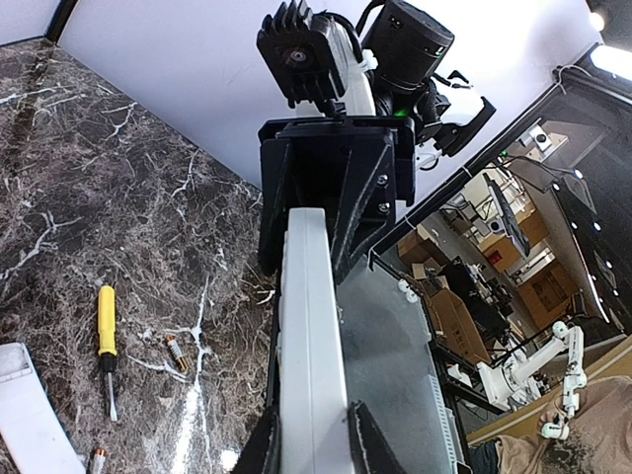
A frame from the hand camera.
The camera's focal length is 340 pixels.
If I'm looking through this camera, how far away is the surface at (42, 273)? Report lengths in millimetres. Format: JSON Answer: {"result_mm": 283}
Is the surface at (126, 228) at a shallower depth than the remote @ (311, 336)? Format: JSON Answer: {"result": false}
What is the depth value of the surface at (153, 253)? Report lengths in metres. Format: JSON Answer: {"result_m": 0.421}
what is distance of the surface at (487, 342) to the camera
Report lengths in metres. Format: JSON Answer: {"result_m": 3.570}
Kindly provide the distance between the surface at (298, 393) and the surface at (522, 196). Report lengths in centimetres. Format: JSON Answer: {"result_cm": 652.9}
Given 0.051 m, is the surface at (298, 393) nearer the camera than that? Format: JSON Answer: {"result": false}
